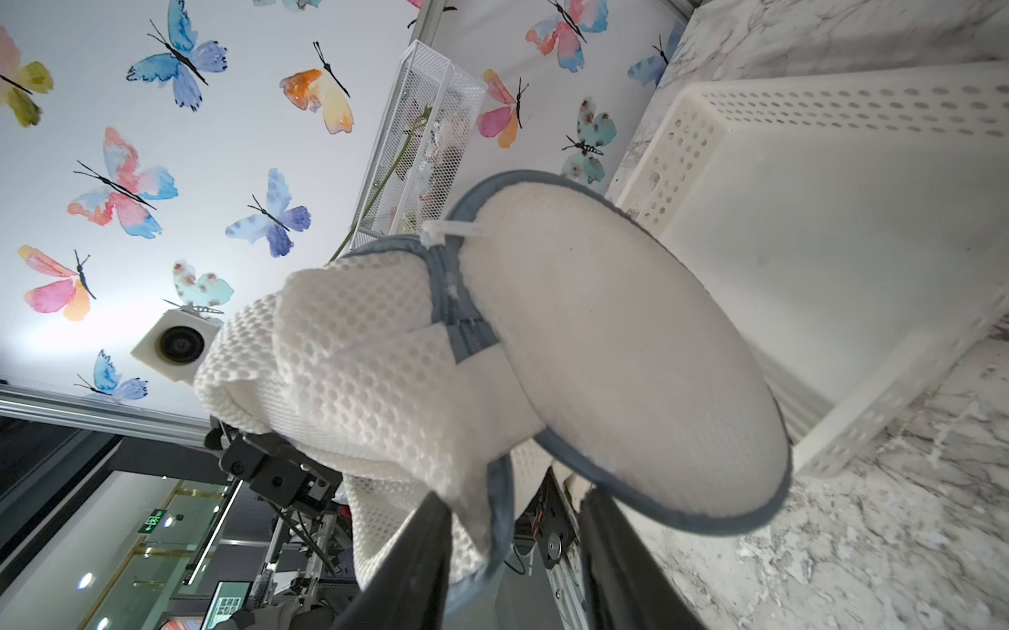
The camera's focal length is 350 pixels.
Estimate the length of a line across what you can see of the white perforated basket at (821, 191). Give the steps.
Real span ≈ 28.6 cm
Edge pixels: (808, 77), (836, 470)
Apparent span = sqrt((836 - 808)^2 + (470 - 77)^2) = 394 px
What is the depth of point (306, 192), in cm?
62.4
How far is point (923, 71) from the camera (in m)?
0.222
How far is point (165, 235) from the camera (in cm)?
59.3
